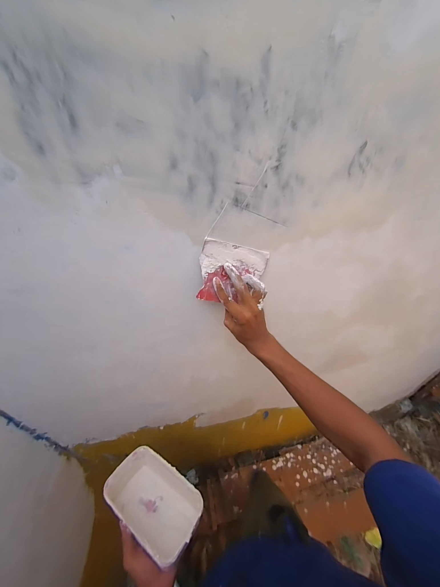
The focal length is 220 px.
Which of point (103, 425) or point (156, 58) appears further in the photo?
point (103, 425)

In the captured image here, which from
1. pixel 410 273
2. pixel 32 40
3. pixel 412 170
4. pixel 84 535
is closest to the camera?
pixel 32 40

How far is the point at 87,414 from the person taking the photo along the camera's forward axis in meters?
0.657

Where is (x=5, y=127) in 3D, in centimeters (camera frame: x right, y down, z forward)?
(-21.5, -16.6, 22.6)

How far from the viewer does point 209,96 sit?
244mm

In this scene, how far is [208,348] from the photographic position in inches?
21.56

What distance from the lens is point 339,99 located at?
275 millimetres

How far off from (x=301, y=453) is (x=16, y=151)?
5.657ft

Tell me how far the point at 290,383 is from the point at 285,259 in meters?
0.219

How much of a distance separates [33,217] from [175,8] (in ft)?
0.863

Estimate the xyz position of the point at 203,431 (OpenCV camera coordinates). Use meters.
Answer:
(-0.076, 0.630, 1.028)

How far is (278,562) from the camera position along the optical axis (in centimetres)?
38.1

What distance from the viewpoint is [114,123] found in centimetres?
24.1

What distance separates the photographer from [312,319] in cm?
56.1

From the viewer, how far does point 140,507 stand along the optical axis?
18.23 inches

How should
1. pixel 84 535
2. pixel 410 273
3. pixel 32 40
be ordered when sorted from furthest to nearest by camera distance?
pixel 84 535 > pixel 410 273 > pixel 32 40

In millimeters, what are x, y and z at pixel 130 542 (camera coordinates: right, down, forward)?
(-160, 444, 401)

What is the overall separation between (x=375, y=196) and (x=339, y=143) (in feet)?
0.430

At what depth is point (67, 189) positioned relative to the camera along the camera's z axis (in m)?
0.270

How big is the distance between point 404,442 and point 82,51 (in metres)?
2.027

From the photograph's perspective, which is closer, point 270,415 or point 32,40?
point 32,40

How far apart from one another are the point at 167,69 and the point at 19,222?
0.247 m

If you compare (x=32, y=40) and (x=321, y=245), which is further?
(x=321, y=245)
